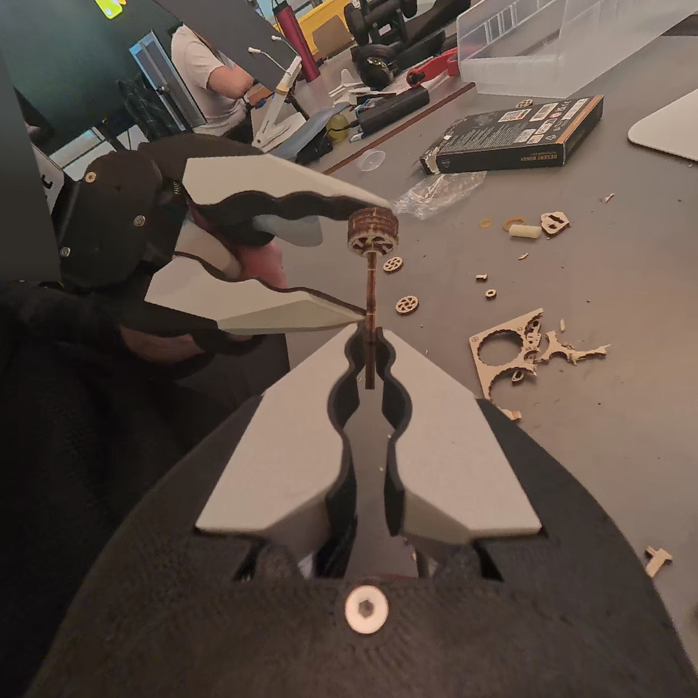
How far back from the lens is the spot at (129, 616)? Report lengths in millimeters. 53 mm
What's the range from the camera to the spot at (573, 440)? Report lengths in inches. 7.6 in
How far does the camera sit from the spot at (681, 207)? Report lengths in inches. 10.2 in
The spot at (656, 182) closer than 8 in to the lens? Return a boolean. false
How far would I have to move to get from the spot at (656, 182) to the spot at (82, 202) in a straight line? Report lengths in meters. 0.407 m
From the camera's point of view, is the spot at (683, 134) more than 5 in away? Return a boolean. true
